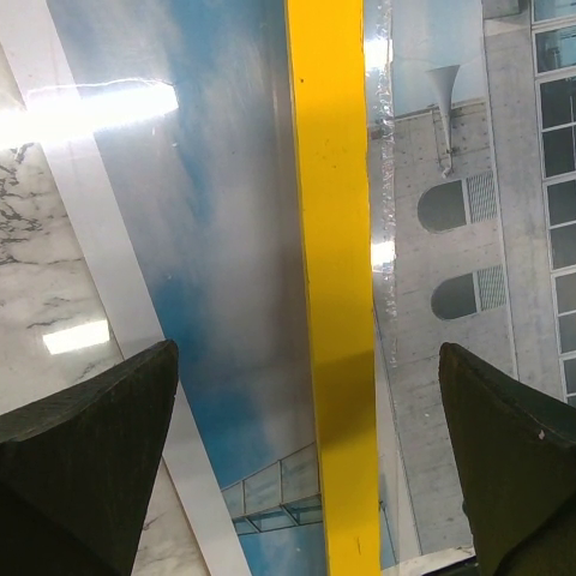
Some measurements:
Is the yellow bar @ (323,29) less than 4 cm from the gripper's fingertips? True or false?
false

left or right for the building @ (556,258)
Right, judging by the image.

